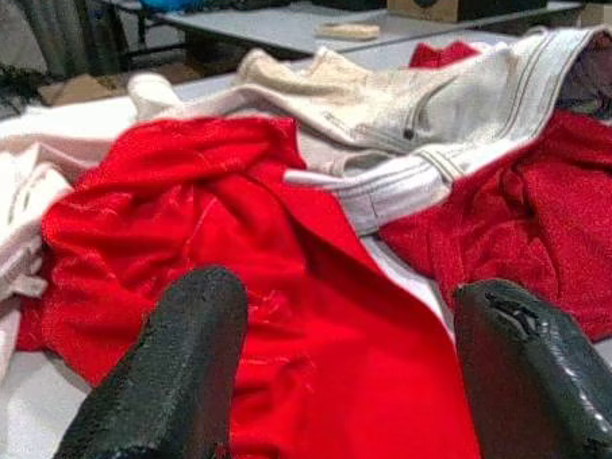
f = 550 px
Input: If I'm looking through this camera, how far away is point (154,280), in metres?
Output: 0.292 metres from the camera.
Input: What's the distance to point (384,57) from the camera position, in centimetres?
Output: 86.4 centimetres.
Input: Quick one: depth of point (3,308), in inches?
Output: Maybe 11.8 inches.
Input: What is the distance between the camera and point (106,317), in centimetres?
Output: About 25.7 centimetres from the camera.
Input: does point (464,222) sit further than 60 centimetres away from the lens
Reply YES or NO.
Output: NO.
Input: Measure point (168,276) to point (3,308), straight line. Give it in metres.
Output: 0.095 metres or so.
